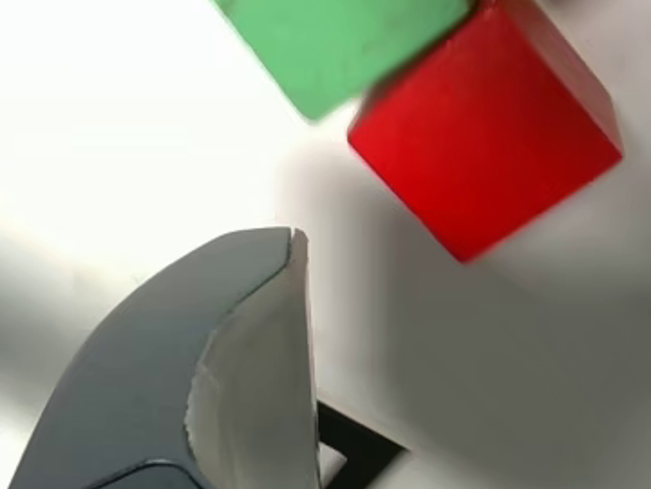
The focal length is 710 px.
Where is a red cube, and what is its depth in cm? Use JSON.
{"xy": [498, 127], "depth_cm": 13.8}
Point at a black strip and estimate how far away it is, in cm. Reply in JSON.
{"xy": [369, 453], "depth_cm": 25.7}
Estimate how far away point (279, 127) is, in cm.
19.5
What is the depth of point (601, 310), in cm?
20.0
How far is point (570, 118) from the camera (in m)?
0.13
